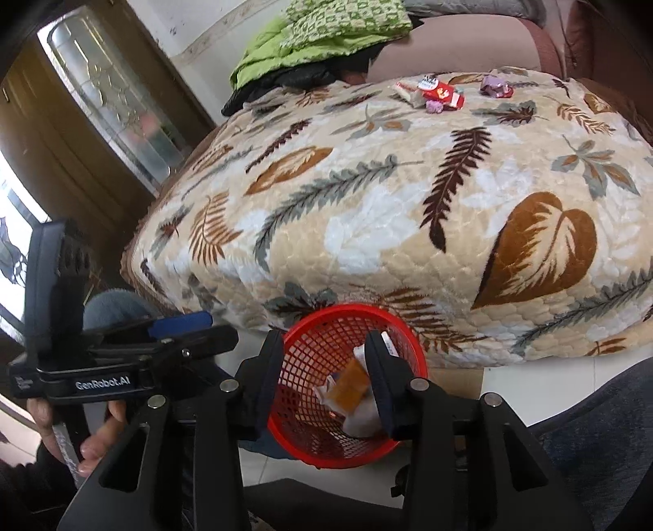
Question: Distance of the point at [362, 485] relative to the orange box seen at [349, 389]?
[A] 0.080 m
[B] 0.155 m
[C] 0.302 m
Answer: [C]

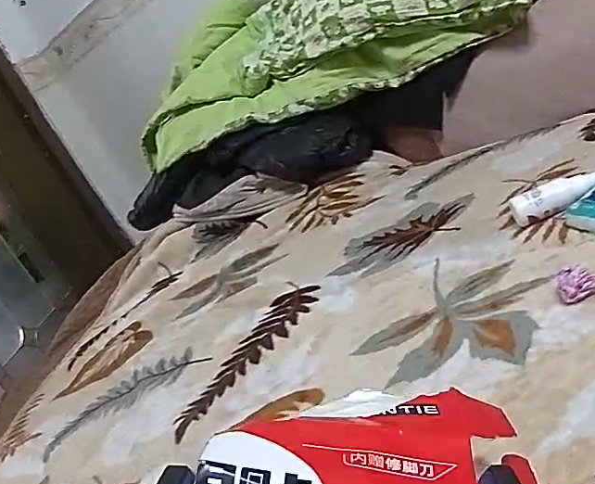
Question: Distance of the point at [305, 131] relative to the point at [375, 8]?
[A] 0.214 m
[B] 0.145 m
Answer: [A]

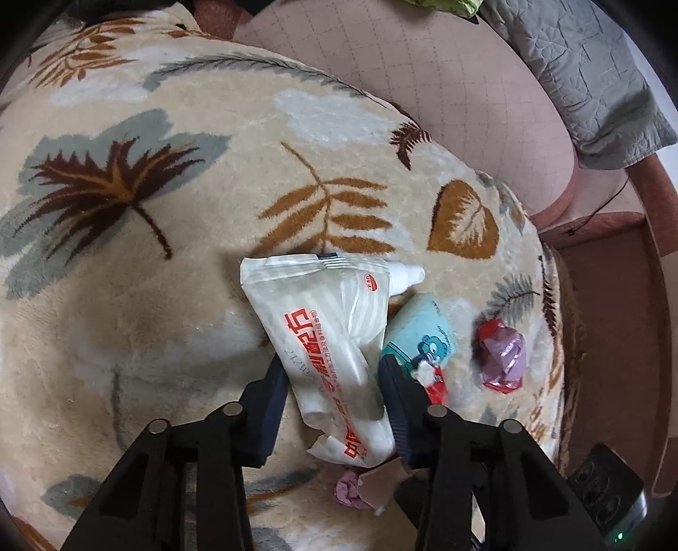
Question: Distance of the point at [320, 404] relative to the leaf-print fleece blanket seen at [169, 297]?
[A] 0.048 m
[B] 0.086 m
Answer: [B]

